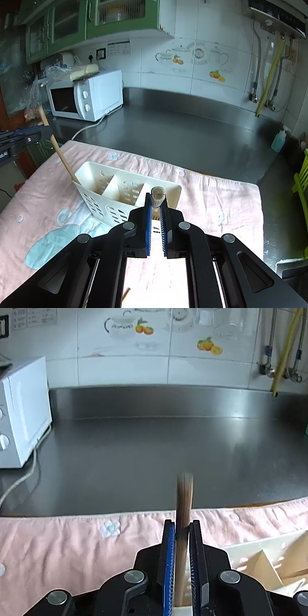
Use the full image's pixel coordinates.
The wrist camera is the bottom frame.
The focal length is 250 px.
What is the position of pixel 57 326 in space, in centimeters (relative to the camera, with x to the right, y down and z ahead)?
(-35.3, -47.1, 73.8)

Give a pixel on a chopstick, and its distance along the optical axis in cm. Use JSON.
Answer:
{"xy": [183, 526], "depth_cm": 12.7}

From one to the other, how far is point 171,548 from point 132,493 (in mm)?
461

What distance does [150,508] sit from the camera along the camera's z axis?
51.4 cm

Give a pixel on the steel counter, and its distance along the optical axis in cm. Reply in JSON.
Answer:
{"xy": [180, 445], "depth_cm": 74.9}

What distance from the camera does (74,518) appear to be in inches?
18.38

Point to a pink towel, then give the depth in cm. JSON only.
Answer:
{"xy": [51, 551], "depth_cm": 39.6}

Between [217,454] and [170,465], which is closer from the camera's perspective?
[170,465]

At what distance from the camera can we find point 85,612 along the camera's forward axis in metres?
0.07

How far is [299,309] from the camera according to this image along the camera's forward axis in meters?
0.70

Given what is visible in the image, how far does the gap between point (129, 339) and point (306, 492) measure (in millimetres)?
745

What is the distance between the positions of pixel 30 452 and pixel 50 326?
17.66 inches

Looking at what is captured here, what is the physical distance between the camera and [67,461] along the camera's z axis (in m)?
0.66

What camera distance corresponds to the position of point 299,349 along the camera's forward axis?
2.656ft

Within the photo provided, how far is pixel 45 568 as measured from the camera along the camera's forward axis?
363 millimetres

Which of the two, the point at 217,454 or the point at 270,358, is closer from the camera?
the point at 217,454

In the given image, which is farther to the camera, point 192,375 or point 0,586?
point 192,375

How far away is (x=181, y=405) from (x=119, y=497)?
1.709 feet

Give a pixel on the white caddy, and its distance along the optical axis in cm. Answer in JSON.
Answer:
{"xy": [265, 559], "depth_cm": 25.3}

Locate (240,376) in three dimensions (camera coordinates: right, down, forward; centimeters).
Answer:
(33.6, -34.3, 90.4)

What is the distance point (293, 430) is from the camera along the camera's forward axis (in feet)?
2.99
